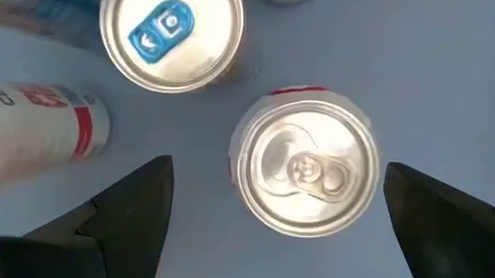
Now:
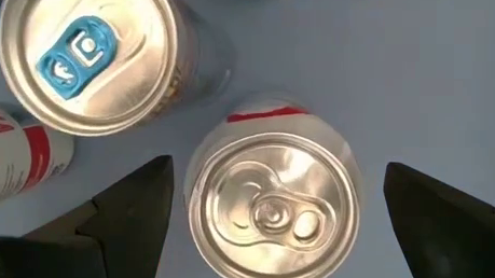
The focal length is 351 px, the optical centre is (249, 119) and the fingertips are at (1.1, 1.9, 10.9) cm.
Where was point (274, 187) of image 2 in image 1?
[308, 147]
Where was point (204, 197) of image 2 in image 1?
[250, 153]
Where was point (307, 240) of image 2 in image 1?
[334, 193]
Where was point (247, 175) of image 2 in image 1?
[286, 136]
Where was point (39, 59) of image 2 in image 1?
[131, 31]
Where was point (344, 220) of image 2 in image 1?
[365, 177]
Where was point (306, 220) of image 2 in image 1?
[334, 175]
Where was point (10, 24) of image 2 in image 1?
[109, 2]
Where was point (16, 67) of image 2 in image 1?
[110, 37]
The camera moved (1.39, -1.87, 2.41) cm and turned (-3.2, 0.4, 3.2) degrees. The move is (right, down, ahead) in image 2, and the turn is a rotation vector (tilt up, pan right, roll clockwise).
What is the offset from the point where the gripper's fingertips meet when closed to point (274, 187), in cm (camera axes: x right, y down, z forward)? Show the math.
In image 1: (308, 147)
Lens distortion: small
Corrected for the turn = (308, 147) rotated by (3.2, -0.4, -3.2) degrees = (306, 124)
Shift in y = 124 - 187 = -63 px
Pixels from centre = 124 - 119 = 5 px
Depth = (focal length · move down - pixels from centre · move ahead) / shift = (351 · (-1.87) - 5 · 2.41) / (-63) = (-656.37 - 12.05) / (-63) = -668.42 / (-63) = 10.6 cm
Right of the camera = (x - centre x) · depth / focal length = (274 - 249) · 10.6 / 351 = 0.8 cm
Down from the camera = (y - centre y) · depth / focal length = (187 - 119) · 10.6 / 351 = 2.1 cm
Offset = (right, down, depth) - fingertips = (0.8, 2.1, 10.6) - (1.1, 1.9, 10.9) = (-0.3, 0.2, -0.3) cm
Between the fingers? yes
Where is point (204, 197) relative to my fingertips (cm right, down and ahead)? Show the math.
In image 1: (250, 153)
Lens distortion: small
Corrected for the turn = (250, 153) rotated by (3.2, -0.4, -3.2) degrees = (249, 133)
Shift in y = 133 - 197 = -64 px
Pixels from centre = 133 - 119 = 14 px
Depth = (focal length · move down - pixels from centre · move ahead) / shift = (351 · (-1.87) - 14 · 2.41) / (-64) = (-656.37 - 33.74) / (-64) = -690.11 / (-64) = 10.8 cm
Right of the camera = (x - centre x) · depth / focal length = (204 - 249) · 10.8 / 351 = -1.4 cm
Down from the camera = (y - centre y) · depth / focal length = (197 - 119) · 10.8 / 351 = 2.4 cm
Offset = (right, down, depth) - fingertips = (-1.4, 2.4, 10.8) - (1.1, 1.9, 10.9) = (-2.5, 0.5, -0.1) cm
Between the fingers? maybe
